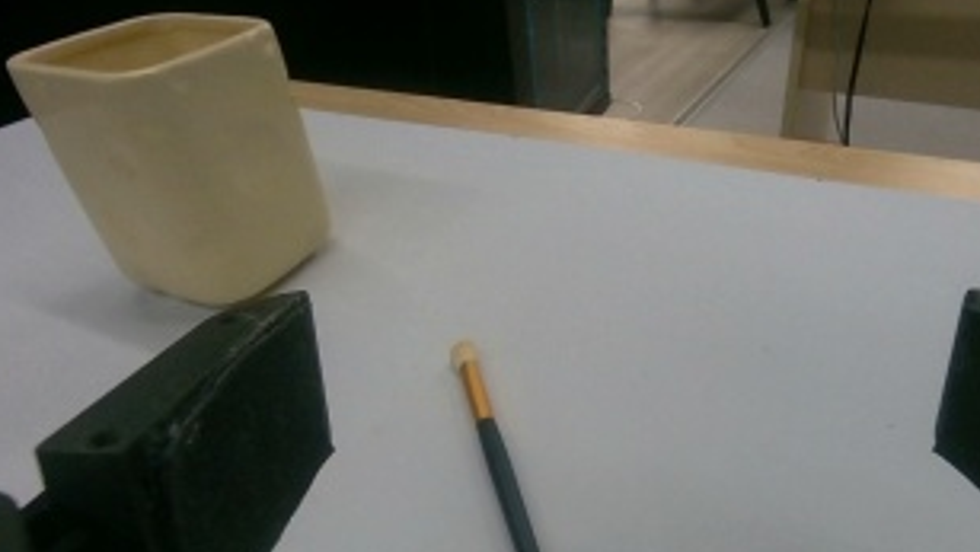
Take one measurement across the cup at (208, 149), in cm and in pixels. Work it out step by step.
True span ≈ 9.9 cm
Edge pixels: (76, 194), (297, 120)
Apparent span = sqrt((297 - 76)^2 + (194 - 120)^2) = 233 px
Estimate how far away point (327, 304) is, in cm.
32.7
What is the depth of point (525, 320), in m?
0.310
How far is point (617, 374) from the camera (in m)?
0.277
